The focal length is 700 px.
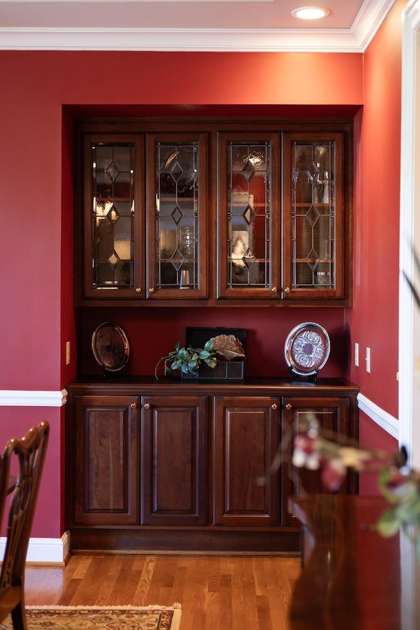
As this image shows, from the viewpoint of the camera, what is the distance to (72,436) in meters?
3.90

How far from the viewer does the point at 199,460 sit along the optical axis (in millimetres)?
3891

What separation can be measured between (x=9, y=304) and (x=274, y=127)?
70.8 inches

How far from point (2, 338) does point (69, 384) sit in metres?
0.44

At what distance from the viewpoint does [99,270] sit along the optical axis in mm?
4062

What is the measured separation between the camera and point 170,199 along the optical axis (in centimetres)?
404

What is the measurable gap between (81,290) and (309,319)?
1.41m

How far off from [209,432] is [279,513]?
59 centimetres

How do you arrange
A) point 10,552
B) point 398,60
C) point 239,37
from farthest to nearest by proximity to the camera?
point 239,37, point 398,60, point 10,552

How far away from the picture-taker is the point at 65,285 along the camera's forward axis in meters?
3.91

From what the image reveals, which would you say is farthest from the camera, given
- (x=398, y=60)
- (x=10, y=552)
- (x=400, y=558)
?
(x=398, y=60)

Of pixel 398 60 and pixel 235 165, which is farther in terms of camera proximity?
pixel 235 165

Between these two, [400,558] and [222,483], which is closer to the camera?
[400,558]

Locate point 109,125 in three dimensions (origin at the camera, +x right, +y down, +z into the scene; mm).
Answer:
(-578, -1097, 4027)

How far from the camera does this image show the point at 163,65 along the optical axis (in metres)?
3.76

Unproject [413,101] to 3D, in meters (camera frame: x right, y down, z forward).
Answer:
(0.78, -0.82, 2.68)

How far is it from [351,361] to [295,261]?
691mm

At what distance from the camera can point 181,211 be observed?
404 cm

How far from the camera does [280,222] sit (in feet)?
13.2

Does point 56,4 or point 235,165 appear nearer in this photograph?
point 56,4

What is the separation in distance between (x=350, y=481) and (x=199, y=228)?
1661mm

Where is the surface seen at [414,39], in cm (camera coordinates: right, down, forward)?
(78, -106, 268)

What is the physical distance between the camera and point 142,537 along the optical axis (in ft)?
13.0
